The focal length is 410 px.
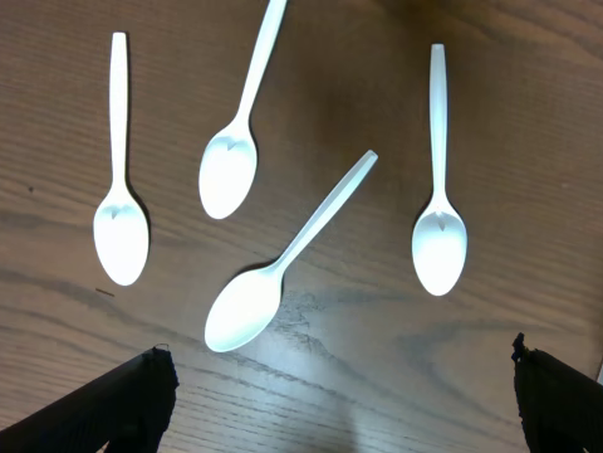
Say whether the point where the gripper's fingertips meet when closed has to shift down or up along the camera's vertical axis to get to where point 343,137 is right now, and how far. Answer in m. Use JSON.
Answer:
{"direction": "up", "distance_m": 0.094}

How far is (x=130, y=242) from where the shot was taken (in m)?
0.289

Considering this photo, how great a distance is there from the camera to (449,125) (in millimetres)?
270

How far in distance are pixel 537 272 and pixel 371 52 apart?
0.190m

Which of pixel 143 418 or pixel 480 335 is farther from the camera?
pixel 480 335

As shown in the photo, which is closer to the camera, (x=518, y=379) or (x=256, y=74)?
(x=518, y=379)

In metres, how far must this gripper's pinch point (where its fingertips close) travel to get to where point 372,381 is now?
0.209

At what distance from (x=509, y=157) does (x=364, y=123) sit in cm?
10.2

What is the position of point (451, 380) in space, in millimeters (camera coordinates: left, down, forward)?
(-106, 109, 279)

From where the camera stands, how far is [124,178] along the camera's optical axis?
0.290m

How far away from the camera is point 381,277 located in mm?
279

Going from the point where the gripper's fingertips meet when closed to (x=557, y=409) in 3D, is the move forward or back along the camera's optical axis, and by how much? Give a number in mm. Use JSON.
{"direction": "back", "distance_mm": 21}

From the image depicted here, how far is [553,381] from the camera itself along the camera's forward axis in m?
0.075

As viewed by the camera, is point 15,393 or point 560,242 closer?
point 560,242

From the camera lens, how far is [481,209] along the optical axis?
27.1 centimetres

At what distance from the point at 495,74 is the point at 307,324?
214 millimetres

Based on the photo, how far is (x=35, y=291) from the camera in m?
0.301

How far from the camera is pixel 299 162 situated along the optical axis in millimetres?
280

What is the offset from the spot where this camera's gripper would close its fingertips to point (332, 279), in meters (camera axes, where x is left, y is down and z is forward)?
(-0.014, 0.003, 0.188)

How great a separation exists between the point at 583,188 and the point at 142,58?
31.5 cm

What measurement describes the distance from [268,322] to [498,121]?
210 mm

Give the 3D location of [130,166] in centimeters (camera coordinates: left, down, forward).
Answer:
(11.6, -4.1, 29.0)

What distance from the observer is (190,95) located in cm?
28.4

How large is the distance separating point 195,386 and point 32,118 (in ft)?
0.707

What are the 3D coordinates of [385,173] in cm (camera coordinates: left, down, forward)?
(-5.7, -3.6, 27.5)

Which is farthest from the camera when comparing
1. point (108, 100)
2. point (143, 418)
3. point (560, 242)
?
point (108, 100)

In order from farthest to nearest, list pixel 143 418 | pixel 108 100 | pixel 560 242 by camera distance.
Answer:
pixel 108 100 > pixel 560 242 > pixel 143 418
